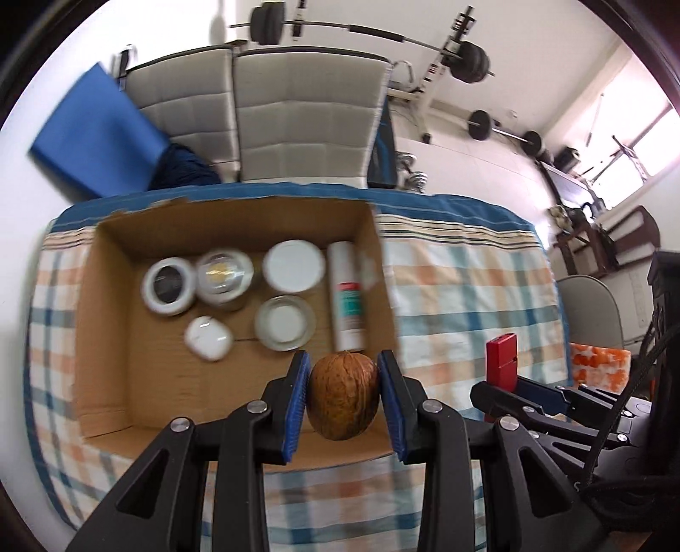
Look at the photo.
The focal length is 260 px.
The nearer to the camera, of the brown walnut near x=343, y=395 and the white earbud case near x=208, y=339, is the brown walnut.
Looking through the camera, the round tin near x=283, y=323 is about 30.7 cm away.
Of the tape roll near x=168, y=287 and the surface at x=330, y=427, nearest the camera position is the surface at x=330, y=427.
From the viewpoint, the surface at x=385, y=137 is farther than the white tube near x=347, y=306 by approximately 105.6 cm.
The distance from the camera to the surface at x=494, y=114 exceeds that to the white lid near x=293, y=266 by 157.0 cm.
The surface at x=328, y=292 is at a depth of 35.6 cm.
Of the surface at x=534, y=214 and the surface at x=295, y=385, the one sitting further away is the surface at x=534, y=214.
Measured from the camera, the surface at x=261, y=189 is 38.5 cm away.
